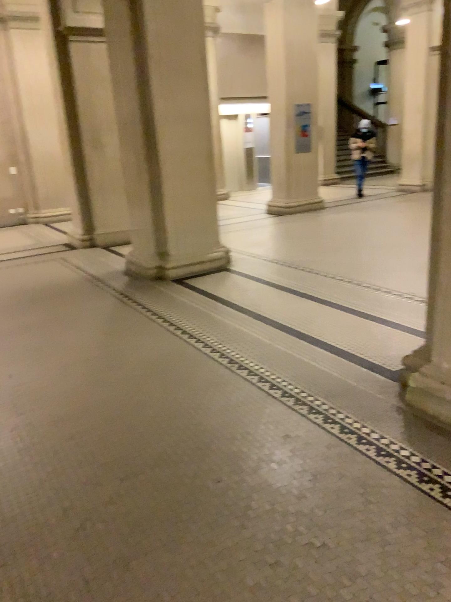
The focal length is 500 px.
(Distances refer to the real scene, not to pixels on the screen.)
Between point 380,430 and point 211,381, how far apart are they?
1148mm

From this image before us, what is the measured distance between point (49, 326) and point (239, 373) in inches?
79.5

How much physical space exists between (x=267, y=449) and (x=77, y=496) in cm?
94

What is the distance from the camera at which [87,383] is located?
3.40m

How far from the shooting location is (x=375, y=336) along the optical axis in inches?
151

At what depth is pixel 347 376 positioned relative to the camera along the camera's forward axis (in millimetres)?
3256

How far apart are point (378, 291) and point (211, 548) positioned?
3.36 meters

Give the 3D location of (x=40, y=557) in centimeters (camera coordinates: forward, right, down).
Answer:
(196, -72, 102)

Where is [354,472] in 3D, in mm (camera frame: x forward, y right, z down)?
(2326, 603, 825)

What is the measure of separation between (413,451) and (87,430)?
1.73 m

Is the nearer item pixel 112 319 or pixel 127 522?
pixel 127 522

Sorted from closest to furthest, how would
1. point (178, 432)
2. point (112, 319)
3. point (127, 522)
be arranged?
point (127, 522) < point (178, 432) < point (112, 319)

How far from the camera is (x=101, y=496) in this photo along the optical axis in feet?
7.48

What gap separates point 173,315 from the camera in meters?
4.62

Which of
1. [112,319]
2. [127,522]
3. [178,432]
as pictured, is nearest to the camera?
[127,522]

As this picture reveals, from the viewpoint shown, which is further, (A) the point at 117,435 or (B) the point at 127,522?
(A) the point at 117,435

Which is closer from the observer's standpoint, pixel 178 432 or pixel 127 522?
pixel 127 522

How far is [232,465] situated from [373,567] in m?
0.81

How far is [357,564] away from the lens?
1833 mm

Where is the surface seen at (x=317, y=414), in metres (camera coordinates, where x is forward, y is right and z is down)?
(2.84, 0.52, 0.68)

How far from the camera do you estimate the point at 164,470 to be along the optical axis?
2.43m

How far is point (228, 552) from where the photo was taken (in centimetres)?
192

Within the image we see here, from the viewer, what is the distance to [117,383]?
3.37m
